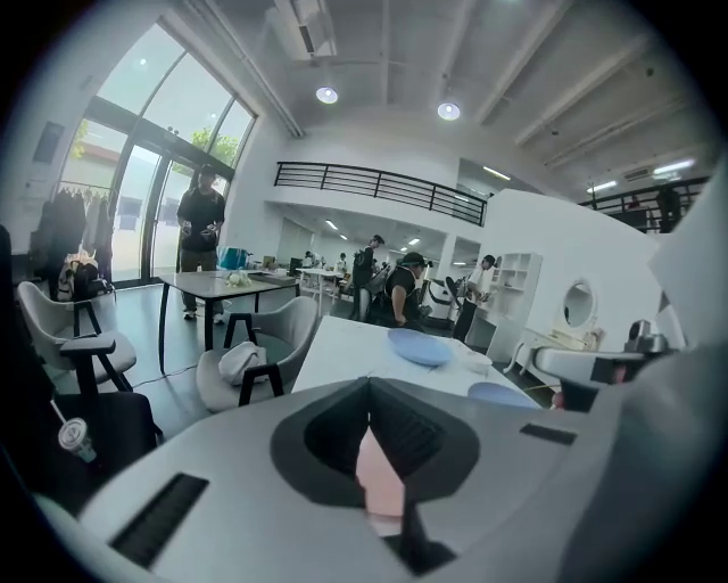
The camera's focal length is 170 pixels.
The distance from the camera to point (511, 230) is 2.79 m.
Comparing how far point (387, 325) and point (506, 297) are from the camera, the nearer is point (387, 325).
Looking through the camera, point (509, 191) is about 2.86 m away.
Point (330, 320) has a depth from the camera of 0.71 m.
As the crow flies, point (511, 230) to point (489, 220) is 0.99 m.
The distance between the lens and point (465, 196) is 4.00 m.
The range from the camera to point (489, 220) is 3.59 m.
